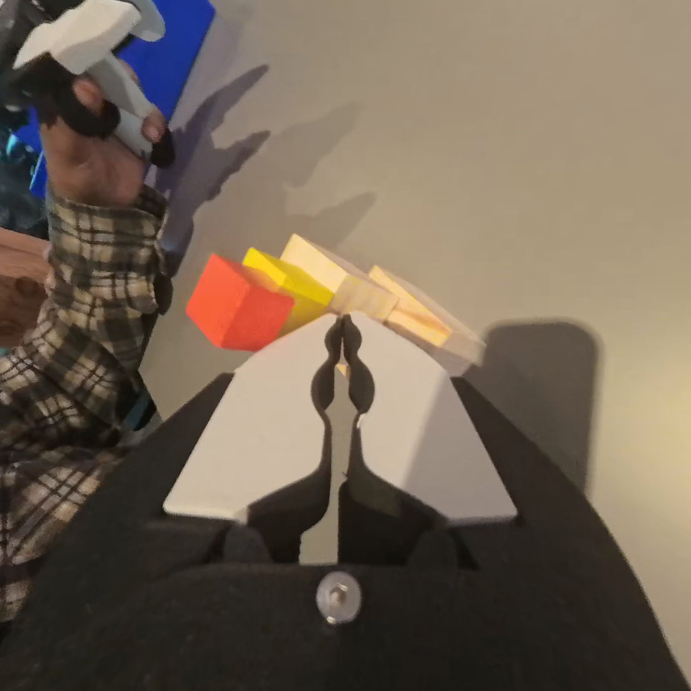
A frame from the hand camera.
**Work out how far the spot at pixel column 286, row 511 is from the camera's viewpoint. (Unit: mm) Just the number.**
67

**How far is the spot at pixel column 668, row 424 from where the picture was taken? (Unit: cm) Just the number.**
14.5

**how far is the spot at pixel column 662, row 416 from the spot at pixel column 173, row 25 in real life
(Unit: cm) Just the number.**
53.5

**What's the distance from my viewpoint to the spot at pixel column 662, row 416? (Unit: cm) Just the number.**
14.6

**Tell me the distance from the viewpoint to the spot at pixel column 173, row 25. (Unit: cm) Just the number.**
38.6

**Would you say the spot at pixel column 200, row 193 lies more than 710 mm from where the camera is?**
No.

